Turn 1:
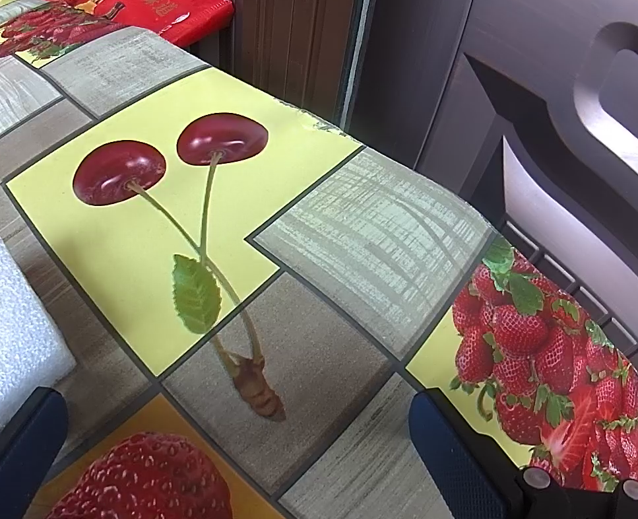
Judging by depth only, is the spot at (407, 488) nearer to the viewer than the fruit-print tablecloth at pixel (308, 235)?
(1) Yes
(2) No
(1) Yes
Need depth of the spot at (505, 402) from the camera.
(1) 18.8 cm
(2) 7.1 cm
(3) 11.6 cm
(3) 11.6 cm
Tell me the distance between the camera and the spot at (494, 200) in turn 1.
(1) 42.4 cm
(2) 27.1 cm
(1) 42.4 cm
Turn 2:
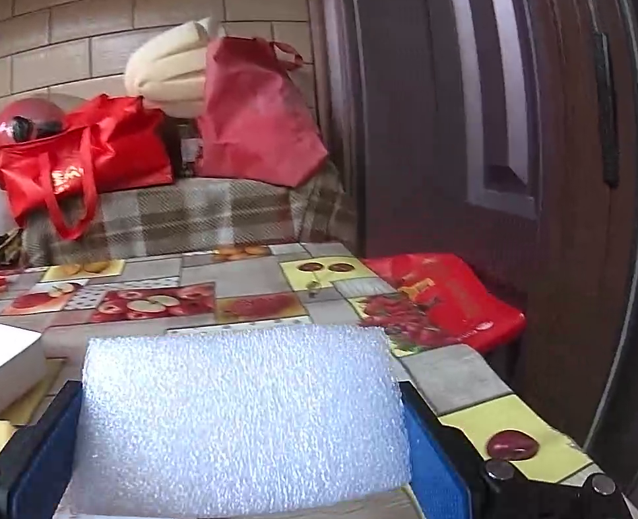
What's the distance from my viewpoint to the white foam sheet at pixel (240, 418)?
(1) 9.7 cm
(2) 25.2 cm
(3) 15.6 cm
(1) 9.7 cm
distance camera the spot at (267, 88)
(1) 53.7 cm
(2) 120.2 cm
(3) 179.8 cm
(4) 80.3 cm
(4) 80.3 cm
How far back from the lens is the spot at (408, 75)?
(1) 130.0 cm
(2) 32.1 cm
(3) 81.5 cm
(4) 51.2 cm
(3) 81.5 cm
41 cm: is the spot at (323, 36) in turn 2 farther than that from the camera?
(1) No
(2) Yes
(2) Yes
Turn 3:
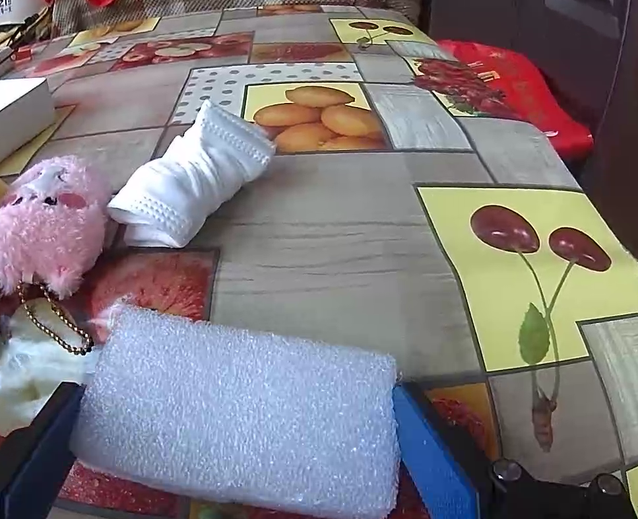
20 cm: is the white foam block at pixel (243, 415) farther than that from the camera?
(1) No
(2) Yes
(1) No
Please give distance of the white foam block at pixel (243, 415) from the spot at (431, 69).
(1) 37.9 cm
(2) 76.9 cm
(1) 37.9 cm
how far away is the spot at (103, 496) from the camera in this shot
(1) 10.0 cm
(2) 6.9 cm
(1) 10.0 cm
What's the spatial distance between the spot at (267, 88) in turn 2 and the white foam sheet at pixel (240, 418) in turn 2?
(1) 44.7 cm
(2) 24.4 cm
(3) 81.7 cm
(3) 81.7 cm
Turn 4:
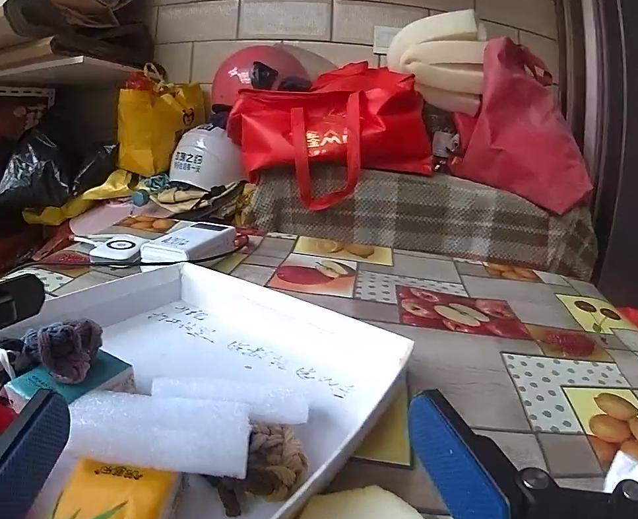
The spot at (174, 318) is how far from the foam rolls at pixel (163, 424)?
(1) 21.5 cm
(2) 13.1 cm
(1) 21.5 cm
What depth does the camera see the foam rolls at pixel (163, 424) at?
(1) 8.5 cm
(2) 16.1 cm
(2) 16.1 cm
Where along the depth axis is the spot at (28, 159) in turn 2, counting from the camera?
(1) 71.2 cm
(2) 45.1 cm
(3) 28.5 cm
(1) 71.2 cm
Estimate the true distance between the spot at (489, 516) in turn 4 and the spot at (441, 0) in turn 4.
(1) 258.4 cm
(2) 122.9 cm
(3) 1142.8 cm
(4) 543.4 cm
(2) 122.9 cm
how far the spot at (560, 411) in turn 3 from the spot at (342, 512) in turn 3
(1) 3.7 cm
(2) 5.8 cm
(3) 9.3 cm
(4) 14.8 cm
(3) 9.3 cm
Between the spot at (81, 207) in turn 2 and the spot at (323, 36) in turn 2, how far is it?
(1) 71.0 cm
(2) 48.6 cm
(1) 71.0 cm
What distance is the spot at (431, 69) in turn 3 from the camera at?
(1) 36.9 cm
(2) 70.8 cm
(1) 36.9 cm
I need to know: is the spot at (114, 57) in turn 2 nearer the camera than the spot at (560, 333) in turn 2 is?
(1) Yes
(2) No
(2) No
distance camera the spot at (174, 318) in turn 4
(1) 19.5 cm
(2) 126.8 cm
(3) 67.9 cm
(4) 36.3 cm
(4) 36.3 cm
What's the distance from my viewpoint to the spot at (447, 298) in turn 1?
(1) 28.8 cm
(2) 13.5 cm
(2) 13.5 cm
